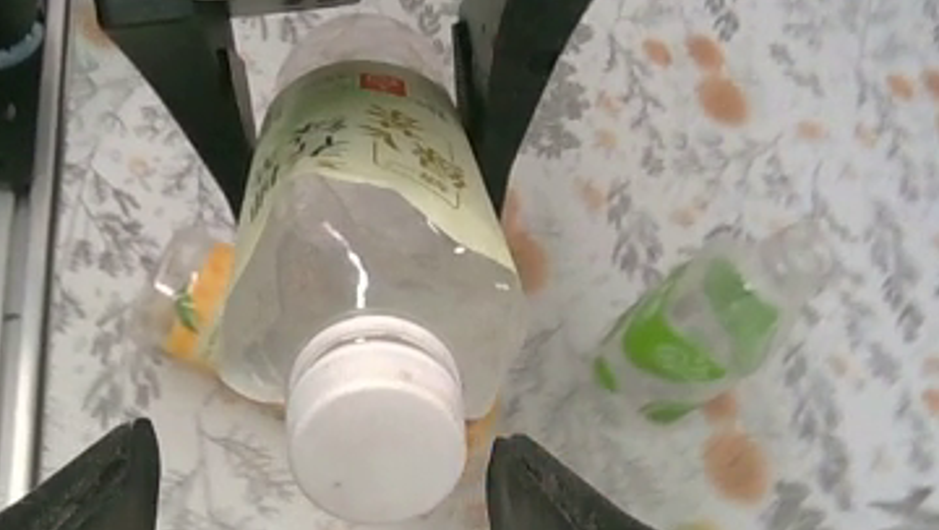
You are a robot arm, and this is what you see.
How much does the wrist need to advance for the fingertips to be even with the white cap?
1.2cm.
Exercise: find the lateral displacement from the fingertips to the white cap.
0.9cm right.
